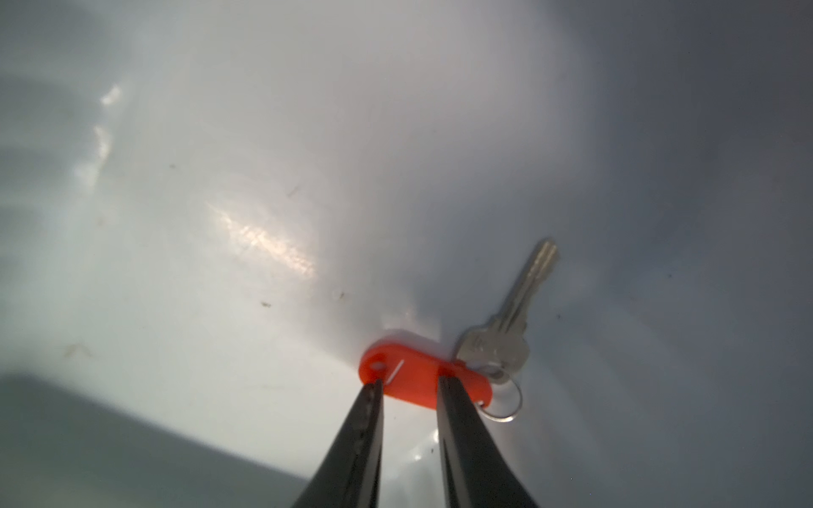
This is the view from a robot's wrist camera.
- The silver key at <492, 344> — how far ahead of the fingertips along the approach axis? Tell me briefly.
- 8 millimetres from the fingertips.
- How far are the gripper fingertips from the red-tagged key at <410, 371>? Tell me briefly.
- approx 12 millimetres
- Do I correct left or right to get aligned with the silver key at <492, 344>? Tell me briefly.
- For the silver key at <492, 344>, it's right.
